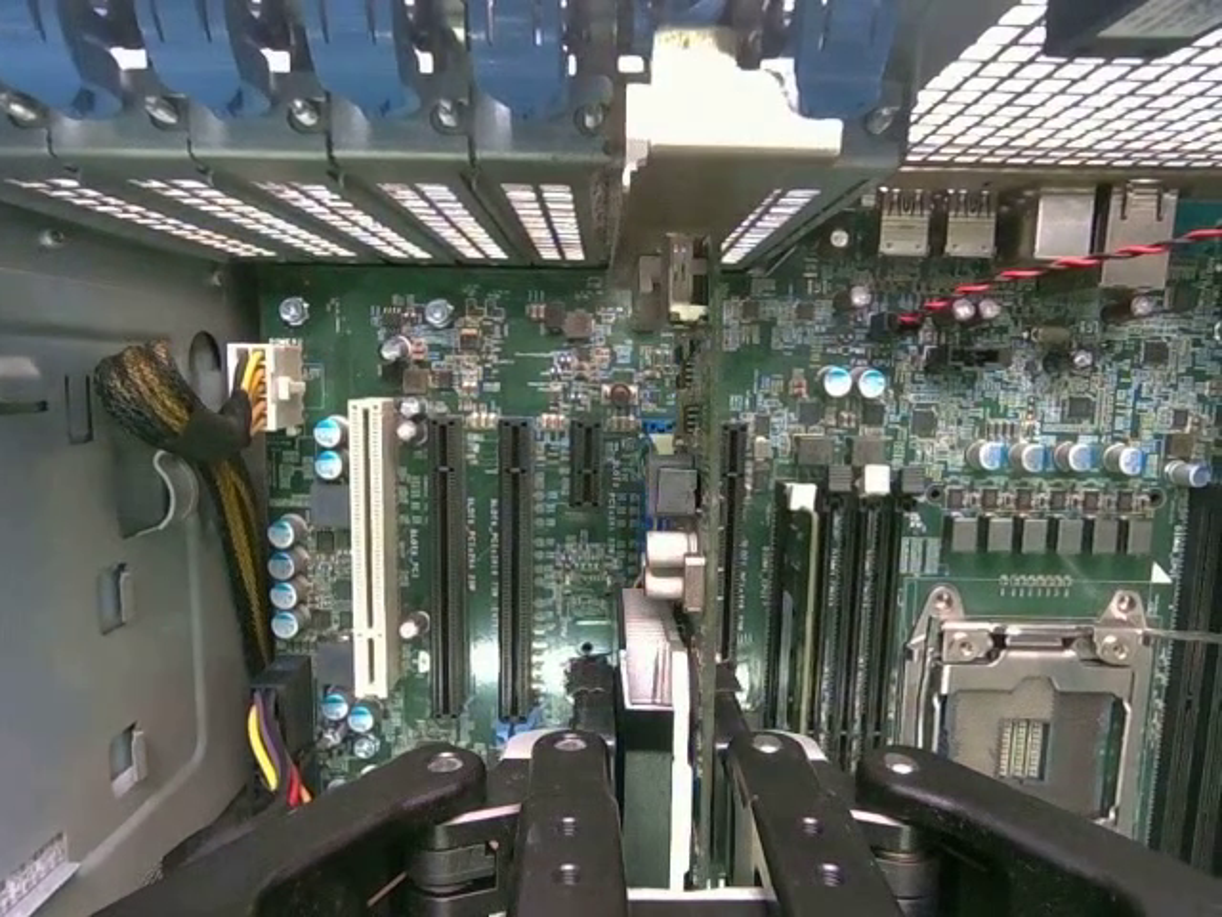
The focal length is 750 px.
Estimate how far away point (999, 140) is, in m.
0.158
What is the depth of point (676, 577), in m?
0.134
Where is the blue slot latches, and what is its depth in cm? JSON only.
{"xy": [382, 58], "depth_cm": 9.2}
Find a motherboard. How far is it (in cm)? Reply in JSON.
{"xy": [915, 402], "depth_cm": 21.7}
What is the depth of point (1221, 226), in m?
0.203
